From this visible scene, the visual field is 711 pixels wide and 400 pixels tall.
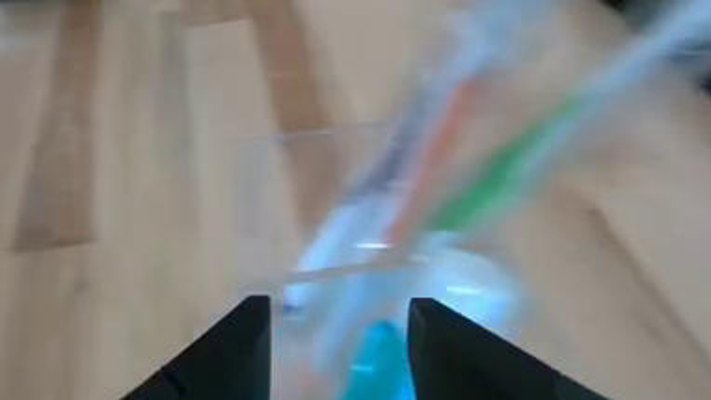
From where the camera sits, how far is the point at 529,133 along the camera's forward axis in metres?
0.142

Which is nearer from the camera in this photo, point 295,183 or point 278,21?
point 295,183

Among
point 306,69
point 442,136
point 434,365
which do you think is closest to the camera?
point 434,365

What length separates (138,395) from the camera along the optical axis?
6.5 centimetres

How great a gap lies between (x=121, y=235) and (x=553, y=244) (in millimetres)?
190

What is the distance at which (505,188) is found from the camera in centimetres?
15.1

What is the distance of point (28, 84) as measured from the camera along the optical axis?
35.2cm

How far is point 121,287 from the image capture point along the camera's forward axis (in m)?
0.245

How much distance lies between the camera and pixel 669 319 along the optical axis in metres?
0.240

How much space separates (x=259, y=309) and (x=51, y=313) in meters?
0.178

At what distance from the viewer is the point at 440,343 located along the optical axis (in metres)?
0.089

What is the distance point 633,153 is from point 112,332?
25.4 cm

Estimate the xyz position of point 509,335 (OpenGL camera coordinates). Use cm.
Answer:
(5.7, -5.1, -23.3)

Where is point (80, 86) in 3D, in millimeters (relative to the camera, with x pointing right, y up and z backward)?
(-167, 69, -351)

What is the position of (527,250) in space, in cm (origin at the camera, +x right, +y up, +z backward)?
(7.1, -2.1, -26.3)

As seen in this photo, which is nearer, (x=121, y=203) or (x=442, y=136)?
(x=442, y=136)

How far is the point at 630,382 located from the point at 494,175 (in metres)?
0.116

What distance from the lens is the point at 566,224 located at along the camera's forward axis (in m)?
0.275

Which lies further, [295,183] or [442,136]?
[295,183]

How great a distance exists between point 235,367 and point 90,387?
0.552 feet

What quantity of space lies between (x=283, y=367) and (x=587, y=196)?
16.0cm

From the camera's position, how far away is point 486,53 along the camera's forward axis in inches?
5.70

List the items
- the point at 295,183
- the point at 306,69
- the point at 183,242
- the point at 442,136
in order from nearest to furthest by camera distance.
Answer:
1. the point at 442,136
2. the point at 183,242
3. the point at 295,183
4. the point at 306,69
